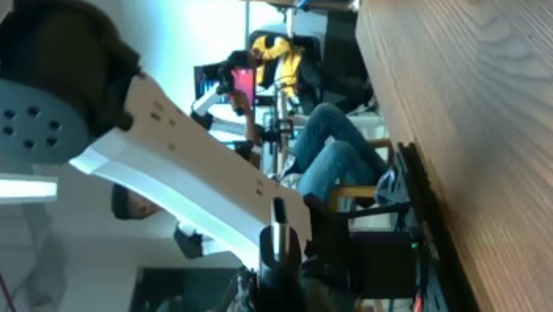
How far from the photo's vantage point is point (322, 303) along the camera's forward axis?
0.08 meters

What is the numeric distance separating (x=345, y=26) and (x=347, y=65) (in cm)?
26.8

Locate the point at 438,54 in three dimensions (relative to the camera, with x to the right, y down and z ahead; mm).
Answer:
(166, -104, 511)

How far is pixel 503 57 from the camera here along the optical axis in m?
0.38

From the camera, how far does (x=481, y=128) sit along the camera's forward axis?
416 mm

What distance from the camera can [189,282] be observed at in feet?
15.92

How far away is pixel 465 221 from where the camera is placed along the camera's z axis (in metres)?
0.45

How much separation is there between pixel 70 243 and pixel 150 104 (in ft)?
15.58

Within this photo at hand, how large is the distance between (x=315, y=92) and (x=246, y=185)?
10.395 ft

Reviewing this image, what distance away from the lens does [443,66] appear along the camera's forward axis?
49.6 cm

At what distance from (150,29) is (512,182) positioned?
11.171 feet

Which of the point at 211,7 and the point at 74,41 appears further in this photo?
the point at 211,7

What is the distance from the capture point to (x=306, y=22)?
3.50 metres

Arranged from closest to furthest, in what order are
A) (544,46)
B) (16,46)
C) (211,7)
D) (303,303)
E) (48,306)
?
(303,303), (16,46), (544,46), (211,7), (48,306)

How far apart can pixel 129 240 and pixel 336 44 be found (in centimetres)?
263.4

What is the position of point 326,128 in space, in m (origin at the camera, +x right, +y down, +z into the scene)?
(0.209, -0.116, 2.101)

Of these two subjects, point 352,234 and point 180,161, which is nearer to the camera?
point 180,161

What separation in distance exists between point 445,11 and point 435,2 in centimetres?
3.6

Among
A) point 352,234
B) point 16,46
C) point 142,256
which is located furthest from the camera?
point 142,256

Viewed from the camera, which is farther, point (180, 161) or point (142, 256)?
point (142, 256)

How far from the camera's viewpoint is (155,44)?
3524 mm

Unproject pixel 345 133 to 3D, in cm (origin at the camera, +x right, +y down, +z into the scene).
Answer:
(28.2, -9.5, 206.5)

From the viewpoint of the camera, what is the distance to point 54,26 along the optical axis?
30.1cm
